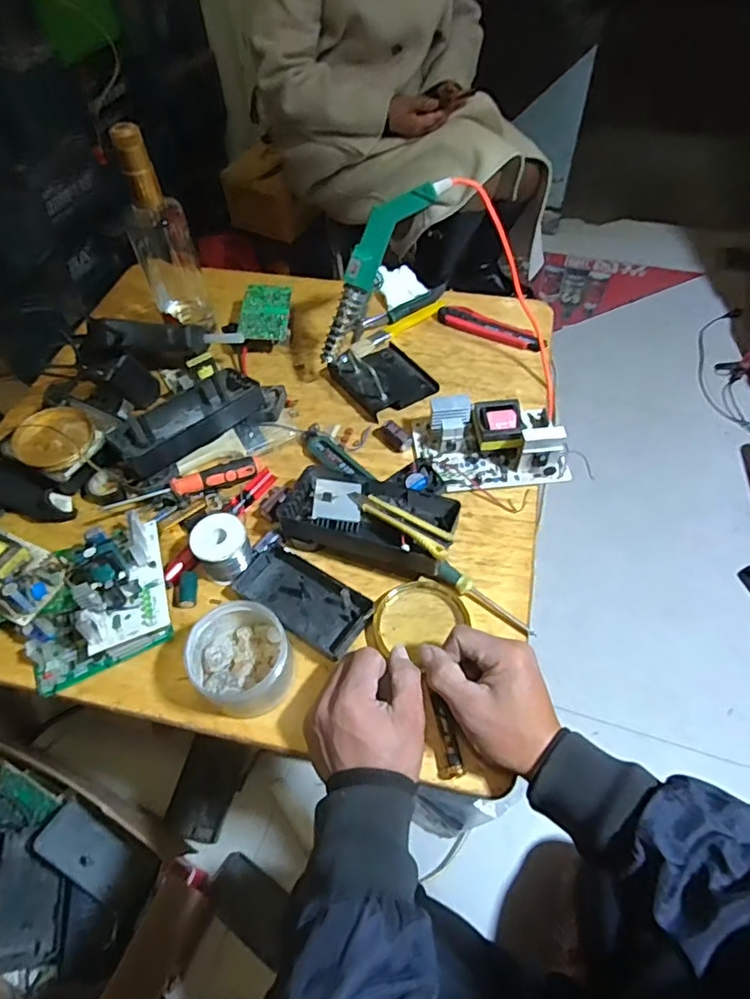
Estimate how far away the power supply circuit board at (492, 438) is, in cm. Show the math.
Edge pixels: (412, 448), (566, 434)
True span parallel to the image plane ≈ 17.3 cm
Apparent span = √((566 − 412)² + (448 − 434)²) = 155 px
Focal length ≈ 570 px
Depth = focal length × true span / apparent span = 570 × 17.3 / 155 = 63.6 cm
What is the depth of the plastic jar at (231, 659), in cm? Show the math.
Edge pixels: (237, 600), (237, 717)
True span parallel to the image plane ≈ 10.2 cm
Apparent span = 717 − 600 = 117 px
Depth = focal length × true span / apparent span = 570 × 10.2 / 117 = 49.7 cm
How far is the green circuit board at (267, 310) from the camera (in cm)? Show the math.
Edge pixels: (264, 284), (264, 341)
True span parallel to the image plane ≈ 7.6 cm
Apparent span = 341 − 284 = 57 px
Depth = focal length × true span / apparent span = 570 × 7.6 / 57 = 76.0 cm
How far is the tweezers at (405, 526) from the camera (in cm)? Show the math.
Edge pixels: (356, 498), (447, 556)
True span parallel to the image plane ≈ 10.3 cm
Apparent span = √((447 − 356)² + (556 − 498)²) = 108 px
Depth = focal length × true span / apparent span = 570 × 10.3 / 108 = 54.4 cm
